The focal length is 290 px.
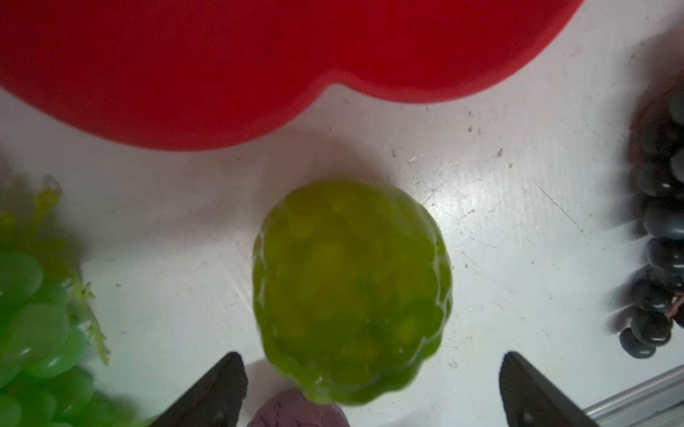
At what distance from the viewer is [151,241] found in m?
0.137

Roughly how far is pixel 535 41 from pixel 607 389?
270 millimetres

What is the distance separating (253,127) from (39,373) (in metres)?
0.129

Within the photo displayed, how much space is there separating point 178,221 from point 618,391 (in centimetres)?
32.7

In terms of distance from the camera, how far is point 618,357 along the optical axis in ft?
0.651

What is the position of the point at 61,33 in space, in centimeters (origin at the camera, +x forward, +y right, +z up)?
(7.6, -6.7, 4.1)

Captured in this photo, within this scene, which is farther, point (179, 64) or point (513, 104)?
point (513, 104)

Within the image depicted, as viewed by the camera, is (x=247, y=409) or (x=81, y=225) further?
(x=247, y=409)

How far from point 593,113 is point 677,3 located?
0.180 ft

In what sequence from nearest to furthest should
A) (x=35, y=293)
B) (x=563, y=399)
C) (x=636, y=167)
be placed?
(x=563, y=399) < (x=35, y=293) < (x=636, y=167)

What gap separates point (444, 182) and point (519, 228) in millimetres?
53

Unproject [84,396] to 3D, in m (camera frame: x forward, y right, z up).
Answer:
(0.149, -0.118, -0.079)

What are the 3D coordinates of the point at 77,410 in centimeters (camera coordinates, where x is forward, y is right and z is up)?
(14.5, -11.7, -8.3)

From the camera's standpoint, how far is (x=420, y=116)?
0.126m

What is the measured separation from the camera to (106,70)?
7.7cm

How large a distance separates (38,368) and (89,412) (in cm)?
4.5

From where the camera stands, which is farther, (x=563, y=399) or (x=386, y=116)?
(x=386, y=116)

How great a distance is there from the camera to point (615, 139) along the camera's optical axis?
0.138 m

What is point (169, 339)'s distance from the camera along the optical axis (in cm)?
15.6

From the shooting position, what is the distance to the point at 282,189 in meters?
0.134

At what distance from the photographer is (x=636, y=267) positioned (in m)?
0.170

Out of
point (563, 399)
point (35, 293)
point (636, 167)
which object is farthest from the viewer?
point (636, 167)

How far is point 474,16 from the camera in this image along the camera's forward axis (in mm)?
81
